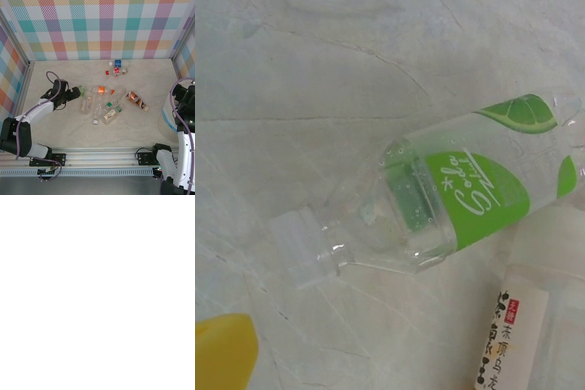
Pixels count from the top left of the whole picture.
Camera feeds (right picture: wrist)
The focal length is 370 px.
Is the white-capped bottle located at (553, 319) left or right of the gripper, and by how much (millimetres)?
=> Right: 55 mm
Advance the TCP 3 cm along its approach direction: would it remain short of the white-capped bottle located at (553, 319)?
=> Yep
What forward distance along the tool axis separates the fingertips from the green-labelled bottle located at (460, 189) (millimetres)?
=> 70 mm
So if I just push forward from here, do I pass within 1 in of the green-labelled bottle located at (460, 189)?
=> Yep
